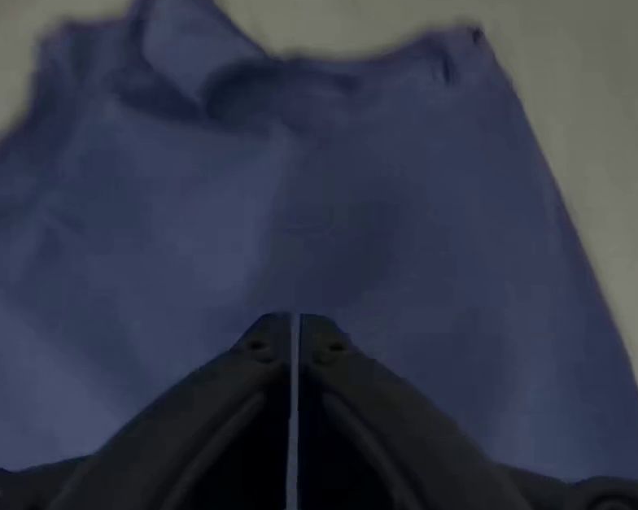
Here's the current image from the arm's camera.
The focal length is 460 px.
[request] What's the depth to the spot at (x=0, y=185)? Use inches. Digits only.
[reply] 7.9
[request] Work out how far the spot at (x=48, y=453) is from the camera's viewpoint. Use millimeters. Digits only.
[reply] 161
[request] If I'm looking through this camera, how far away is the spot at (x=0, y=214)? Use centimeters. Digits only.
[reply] 19.5
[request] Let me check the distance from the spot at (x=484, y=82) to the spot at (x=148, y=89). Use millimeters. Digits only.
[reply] 193
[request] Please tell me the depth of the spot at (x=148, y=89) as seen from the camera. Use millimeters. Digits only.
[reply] 231
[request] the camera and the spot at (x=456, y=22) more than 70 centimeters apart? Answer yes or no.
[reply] no
